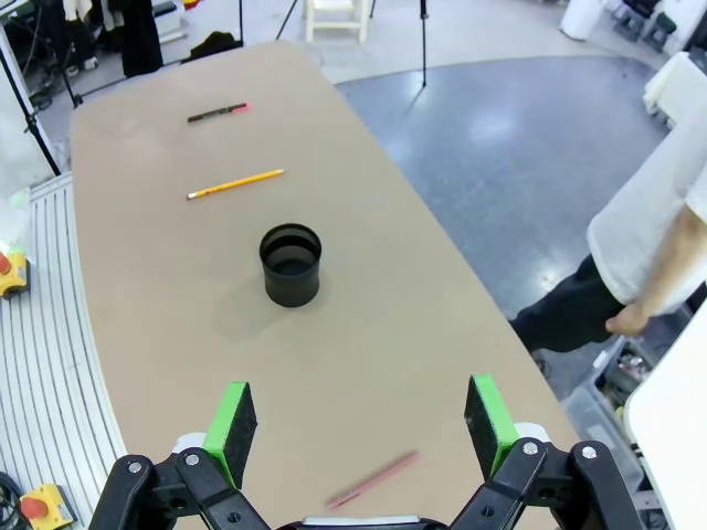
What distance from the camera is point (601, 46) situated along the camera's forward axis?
3.466m

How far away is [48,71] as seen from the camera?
2.294m

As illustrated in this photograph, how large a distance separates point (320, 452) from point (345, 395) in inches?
3.34

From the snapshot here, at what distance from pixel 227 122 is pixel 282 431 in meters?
0.606

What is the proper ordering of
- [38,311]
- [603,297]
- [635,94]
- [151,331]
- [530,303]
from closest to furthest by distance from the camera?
[151,331], [38,311], [603,297], [530,303], [635,94]

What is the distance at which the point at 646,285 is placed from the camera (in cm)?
68.2

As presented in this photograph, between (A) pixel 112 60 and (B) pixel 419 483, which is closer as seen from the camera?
(B) pixel 419 483

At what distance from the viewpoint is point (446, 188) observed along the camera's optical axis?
200.9cm

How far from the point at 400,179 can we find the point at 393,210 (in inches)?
2.98

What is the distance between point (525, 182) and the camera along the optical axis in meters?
2.112

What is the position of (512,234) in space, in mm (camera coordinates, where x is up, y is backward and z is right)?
(202, -1912, 798)

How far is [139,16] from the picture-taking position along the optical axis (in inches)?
55.28

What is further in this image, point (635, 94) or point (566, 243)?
point (635, 94)

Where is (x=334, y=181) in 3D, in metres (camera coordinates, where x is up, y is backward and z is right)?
(0.167, -0.707, -0.035)

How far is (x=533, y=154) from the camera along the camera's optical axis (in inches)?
88.60

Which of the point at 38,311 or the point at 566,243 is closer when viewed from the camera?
the point at 38,311

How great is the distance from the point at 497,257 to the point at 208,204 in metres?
1.505

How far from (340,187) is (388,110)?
1780 millimetres

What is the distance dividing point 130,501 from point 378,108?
2.443m

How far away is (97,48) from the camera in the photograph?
2436mm

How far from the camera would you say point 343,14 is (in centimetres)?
274.4

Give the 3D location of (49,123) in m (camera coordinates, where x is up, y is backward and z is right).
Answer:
(1.030, -2.017, -2.068)

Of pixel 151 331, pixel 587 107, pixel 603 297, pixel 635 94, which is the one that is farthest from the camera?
pixel 635 94
